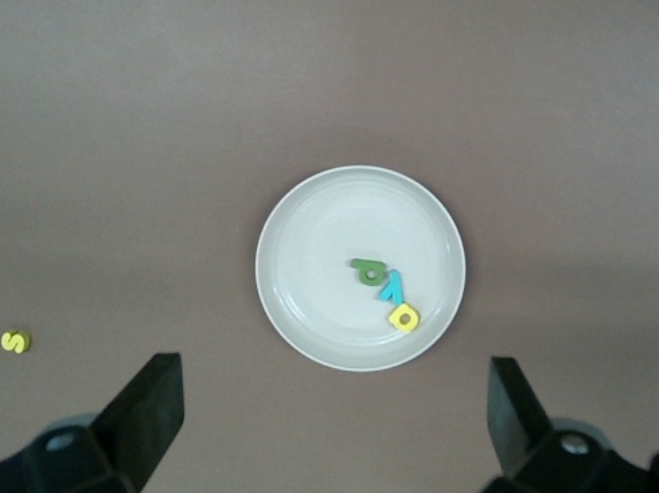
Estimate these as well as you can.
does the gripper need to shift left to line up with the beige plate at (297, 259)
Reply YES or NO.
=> YES
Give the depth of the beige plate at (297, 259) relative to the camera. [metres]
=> 0.508
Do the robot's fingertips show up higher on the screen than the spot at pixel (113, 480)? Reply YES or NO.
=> YES
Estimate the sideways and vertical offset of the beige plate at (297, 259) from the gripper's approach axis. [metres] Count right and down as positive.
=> [-0.061, 0.058]
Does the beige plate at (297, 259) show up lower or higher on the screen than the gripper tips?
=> higher
